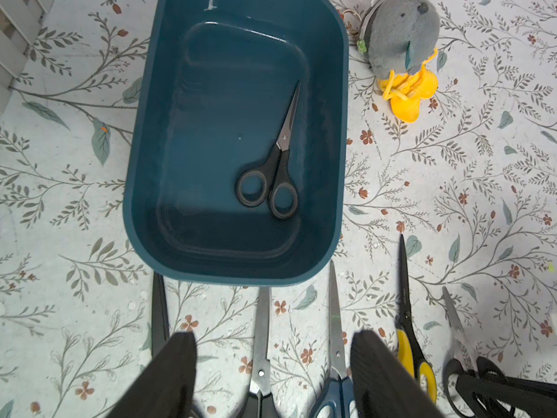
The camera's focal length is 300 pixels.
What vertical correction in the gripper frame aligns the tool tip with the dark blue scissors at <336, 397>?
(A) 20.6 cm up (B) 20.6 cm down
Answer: (B) 20.6 cm down
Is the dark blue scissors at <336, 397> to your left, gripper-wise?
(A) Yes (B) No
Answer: (B) No
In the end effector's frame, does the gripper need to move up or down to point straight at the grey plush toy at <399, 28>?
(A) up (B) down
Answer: (A) up
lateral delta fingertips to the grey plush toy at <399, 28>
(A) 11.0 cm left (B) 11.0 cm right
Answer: (B) 11.0 cm right
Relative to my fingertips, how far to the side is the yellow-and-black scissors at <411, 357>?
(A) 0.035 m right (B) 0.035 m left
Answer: (A) 0.035 m right
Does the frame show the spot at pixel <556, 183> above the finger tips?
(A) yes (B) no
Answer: (A) yes
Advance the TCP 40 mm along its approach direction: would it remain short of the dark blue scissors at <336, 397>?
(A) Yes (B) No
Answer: (A) Yes
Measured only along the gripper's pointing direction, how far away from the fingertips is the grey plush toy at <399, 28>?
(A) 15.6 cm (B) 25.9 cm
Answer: (B) 25.9 cm
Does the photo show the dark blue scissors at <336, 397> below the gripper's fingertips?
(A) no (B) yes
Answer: (B) yes
